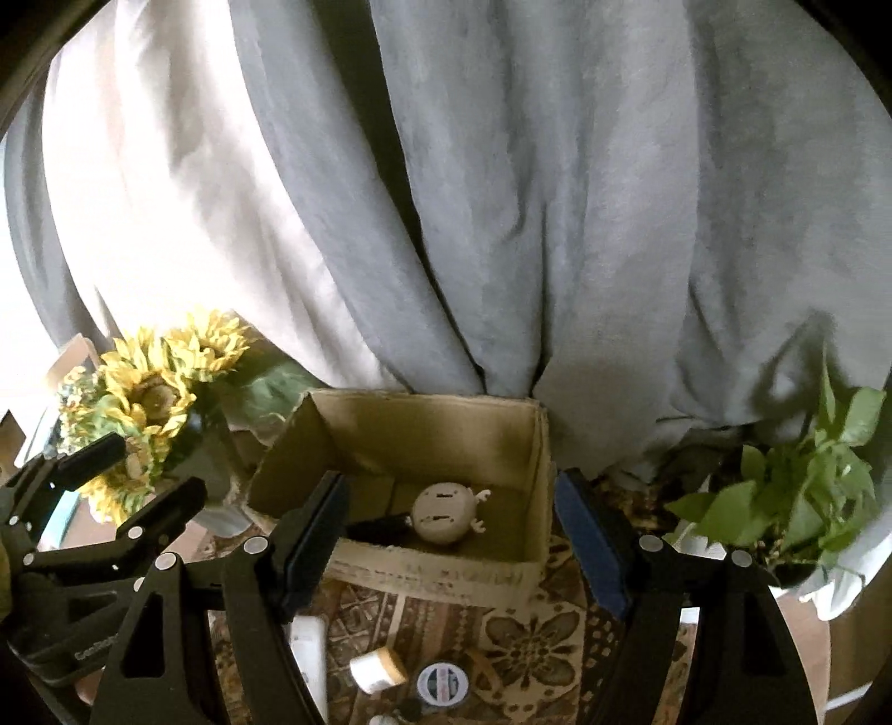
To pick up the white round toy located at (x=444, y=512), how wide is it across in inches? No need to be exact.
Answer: 3in
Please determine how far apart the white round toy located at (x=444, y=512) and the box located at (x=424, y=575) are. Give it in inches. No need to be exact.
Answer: 4in
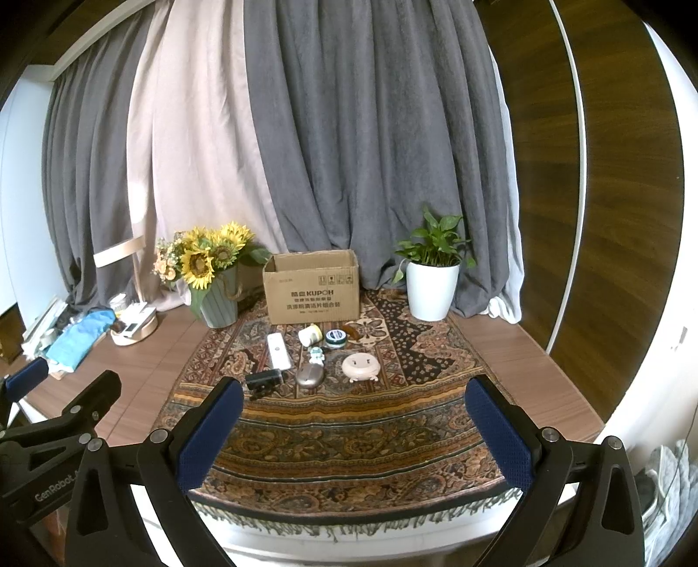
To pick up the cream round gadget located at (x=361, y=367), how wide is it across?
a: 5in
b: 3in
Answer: b
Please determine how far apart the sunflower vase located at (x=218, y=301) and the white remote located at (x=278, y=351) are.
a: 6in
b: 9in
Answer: b
